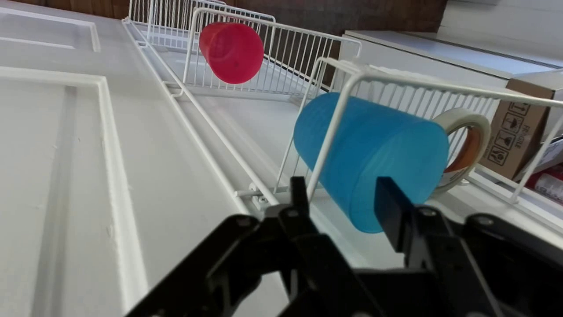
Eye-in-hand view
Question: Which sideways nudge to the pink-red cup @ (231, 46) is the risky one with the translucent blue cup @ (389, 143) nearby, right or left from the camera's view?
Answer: right

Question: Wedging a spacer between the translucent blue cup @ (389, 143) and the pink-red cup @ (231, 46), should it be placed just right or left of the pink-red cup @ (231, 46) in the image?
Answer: right

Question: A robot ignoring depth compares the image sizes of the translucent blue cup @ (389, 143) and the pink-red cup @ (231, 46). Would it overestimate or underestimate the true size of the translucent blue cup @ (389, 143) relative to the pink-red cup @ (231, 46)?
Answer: overestimate

